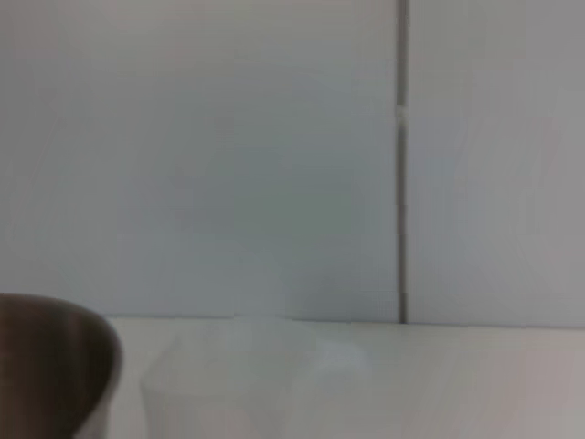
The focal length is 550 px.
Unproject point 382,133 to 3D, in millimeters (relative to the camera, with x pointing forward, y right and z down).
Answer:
(393, 59, -62)

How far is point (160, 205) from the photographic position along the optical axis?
0.452m

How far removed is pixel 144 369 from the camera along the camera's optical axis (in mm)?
390

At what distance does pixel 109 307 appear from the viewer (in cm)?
49.0

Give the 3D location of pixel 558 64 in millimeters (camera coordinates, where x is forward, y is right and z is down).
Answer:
(356, 165, -99)

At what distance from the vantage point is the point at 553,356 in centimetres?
38.0

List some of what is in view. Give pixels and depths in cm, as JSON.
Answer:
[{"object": "cup", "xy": [248, 380], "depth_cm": 36.7}]

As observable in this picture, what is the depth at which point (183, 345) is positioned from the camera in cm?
42.8

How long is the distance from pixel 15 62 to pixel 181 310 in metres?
0.245

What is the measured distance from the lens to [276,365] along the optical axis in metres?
0.386

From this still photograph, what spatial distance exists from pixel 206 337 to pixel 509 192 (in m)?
0.252

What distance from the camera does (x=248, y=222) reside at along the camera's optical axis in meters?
0.437

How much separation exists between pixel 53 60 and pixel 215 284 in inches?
8.71

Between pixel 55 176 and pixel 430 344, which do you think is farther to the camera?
pixel 55 176

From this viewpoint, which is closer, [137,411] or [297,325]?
[137,411]

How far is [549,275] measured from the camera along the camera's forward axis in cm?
39.7

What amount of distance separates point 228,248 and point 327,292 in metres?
0.087
